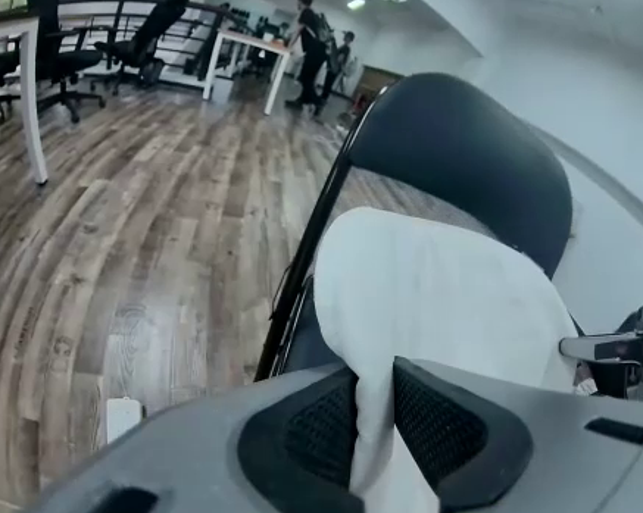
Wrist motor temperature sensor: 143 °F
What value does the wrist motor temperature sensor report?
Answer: The wrist motor temperature sensor reports 143 °F.
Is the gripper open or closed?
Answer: Closed on an item
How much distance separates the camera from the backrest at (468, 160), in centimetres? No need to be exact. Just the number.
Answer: 22
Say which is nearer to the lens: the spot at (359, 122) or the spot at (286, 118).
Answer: spot at (359, 122)
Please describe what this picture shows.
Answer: A gripper holds a soft white item in front of a dark folding chair in an office with wood-patterned flooring, while desks, office chairs and people are visible in the background.
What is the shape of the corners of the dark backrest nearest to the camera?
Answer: Rounded
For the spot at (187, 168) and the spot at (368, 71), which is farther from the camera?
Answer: spot at (368, 71)
